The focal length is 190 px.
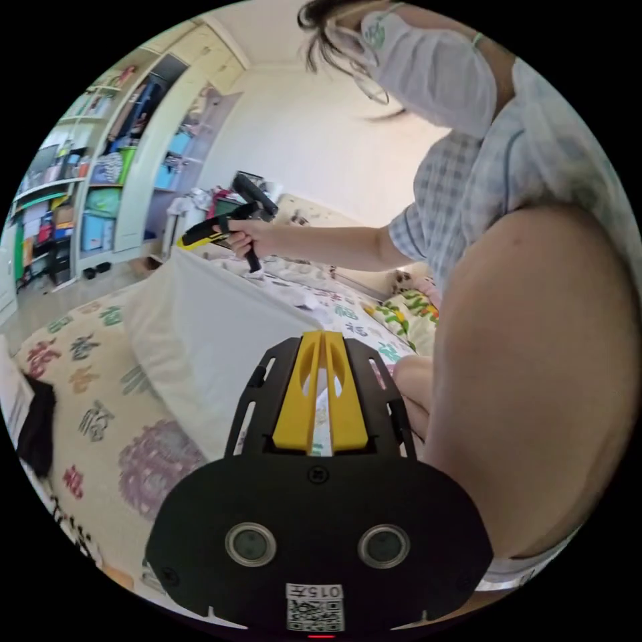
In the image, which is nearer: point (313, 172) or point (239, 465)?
point (239, 465)

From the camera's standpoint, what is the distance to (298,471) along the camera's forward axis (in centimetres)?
4.6

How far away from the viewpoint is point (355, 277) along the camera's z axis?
208.0cm

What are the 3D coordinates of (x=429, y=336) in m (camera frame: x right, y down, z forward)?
(0.676, 0.053, 1.094)

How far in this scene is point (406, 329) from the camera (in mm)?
1219

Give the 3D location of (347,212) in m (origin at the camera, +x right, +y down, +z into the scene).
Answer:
(0.268, -1.305, 1.904)

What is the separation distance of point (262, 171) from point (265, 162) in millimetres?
130

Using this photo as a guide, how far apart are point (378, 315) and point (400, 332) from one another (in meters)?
0.20

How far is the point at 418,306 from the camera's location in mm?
1391

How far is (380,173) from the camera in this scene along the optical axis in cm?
169.0

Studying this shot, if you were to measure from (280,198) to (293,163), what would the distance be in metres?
0.48

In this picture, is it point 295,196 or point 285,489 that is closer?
point 285,489

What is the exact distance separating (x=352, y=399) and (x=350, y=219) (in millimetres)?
2260

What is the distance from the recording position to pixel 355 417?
69mm

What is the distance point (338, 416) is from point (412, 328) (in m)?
1.28

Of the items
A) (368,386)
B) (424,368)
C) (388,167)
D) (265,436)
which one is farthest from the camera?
(388,167)

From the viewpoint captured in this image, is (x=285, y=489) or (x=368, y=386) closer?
(x=285, y=489)

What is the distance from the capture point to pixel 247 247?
14.10 inches

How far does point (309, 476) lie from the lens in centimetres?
4.5

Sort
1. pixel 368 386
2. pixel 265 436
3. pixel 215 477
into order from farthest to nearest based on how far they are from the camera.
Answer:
pixel 368 386 > pixel 265 436 > pixel 215 477

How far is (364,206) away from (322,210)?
1.612 ft

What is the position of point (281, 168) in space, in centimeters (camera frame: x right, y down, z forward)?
(-49.6, -185.3, 168.7)

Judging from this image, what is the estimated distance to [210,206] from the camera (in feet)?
4.84
